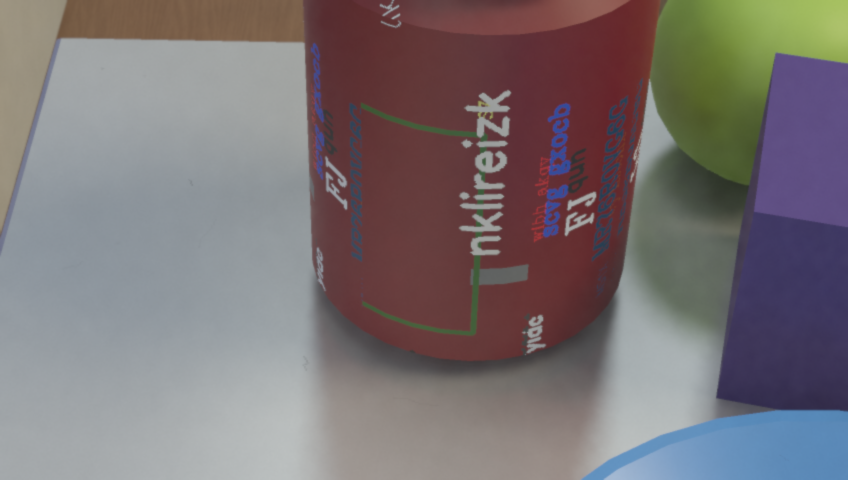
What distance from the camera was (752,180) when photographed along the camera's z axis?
39.3cm

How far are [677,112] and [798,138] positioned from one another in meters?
0.06

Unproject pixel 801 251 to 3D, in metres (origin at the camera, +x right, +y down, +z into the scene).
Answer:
(0.079, 0.002, 0.349)

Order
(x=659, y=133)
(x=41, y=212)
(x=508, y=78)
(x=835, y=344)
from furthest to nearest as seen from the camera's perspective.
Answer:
(x=659, y=133), (x=41, y=212), (x=835, y=344), (x=508, y=78)

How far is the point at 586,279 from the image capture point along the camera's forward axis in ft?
1.25

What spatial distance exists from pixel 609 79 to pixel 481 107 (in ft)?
0.09

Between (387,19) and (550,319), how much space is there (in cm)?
9.0

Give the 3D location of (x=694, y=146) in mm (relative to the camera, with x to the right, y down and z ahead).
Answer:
(68, -24, 421)

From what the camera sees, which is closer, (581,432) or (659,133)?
(581,432)

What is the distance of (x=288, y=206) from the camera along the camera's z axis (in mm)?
430

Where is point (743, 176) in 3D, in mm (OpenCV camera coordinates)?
(80, -16, 420)

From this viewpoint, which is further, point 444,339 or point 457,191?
point 444,339

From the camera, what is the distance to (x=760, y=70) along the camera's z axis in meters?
0.40

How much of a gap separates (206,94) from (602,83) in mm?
158

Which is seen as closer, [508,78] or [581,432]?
[508,78]

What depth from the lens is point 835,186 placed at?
35.2cm

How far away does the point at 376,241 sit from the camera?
1.204ft

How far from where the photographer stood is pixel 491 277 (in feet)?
1.20

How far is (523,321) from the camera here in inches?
14.83

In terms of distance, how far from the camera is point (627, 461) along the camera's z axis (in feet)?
1.12

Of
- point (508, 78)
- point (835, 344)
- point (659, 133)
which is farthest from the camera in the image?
point (659, 133)

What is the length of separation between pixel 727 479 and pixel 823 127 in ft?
0.27
